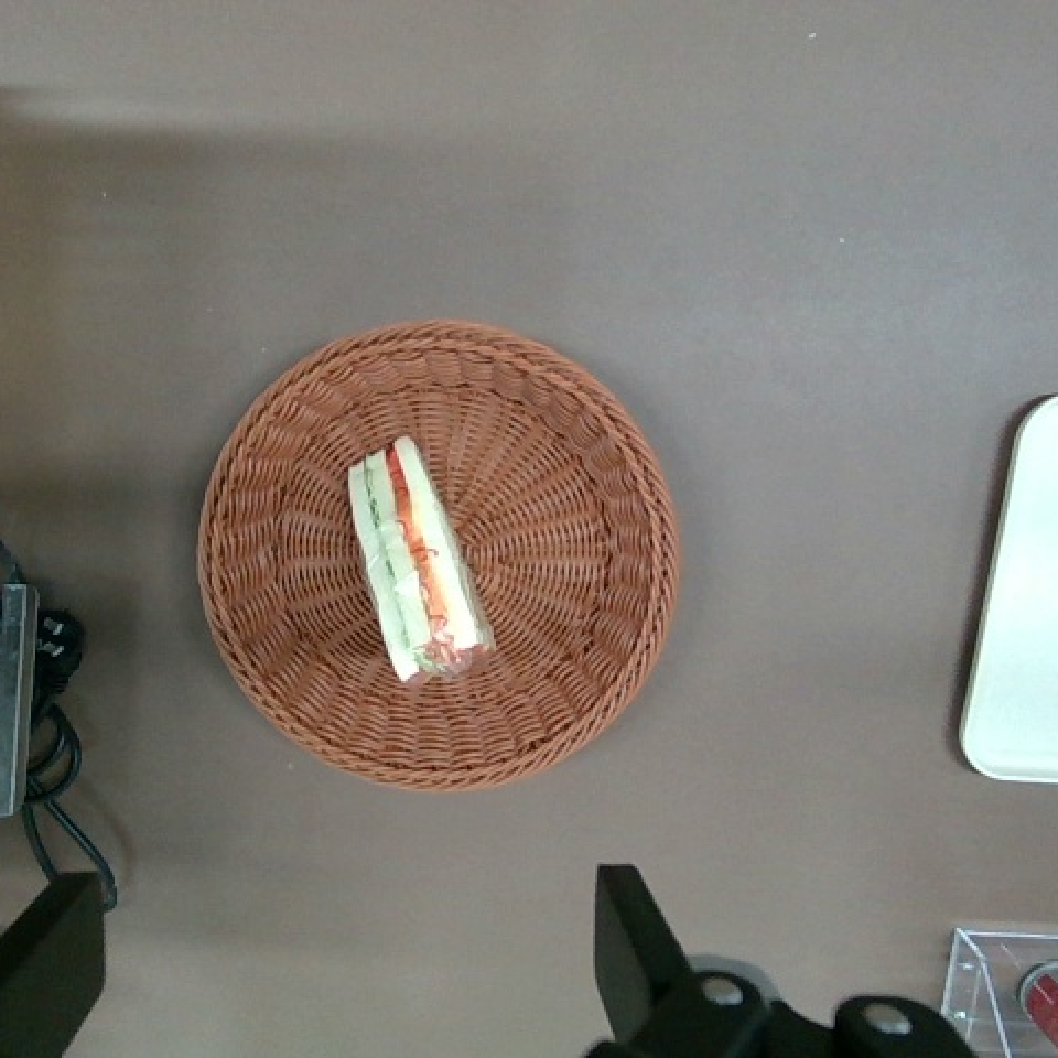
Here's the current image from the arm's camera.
Would the basket seen at column 272, row 554 turn out too wide for fingers spreading to 600 mm? (yes/no)
=> no
Express, in the camera's frame, the shift needed to bring the sandwich seen at column 413, row 569 to the location of the basket seen at column 272, row 554: left/right, up/down, forward/back. (in millimeters)
=> 98 mm left, 7 mm up, 83 mm forward
